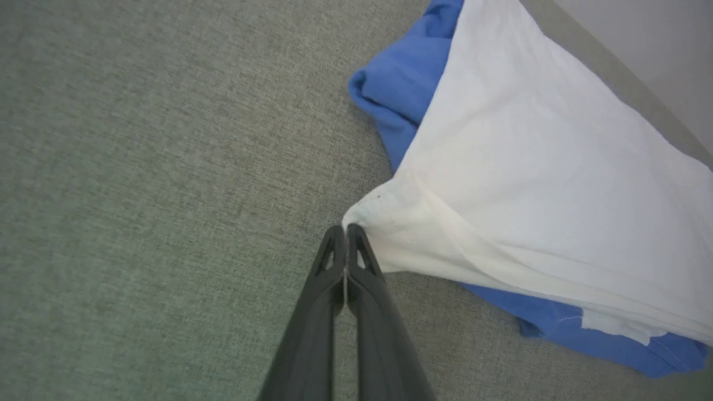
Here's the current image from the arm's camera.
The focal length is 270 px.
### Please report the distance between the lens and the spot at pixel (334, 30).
approx. 14.6 centimeters

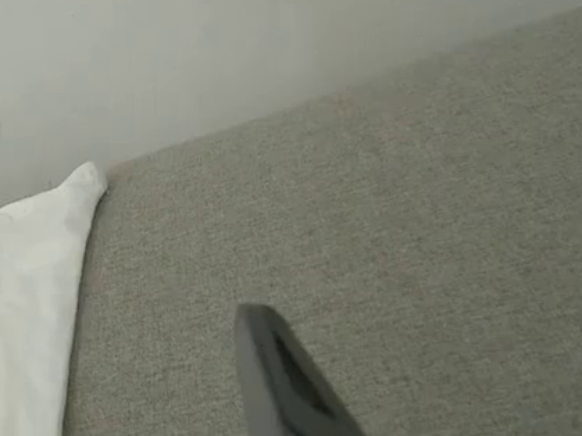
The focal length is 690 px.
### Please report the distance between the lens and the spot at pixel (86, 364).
approx. 26.9 centimeters

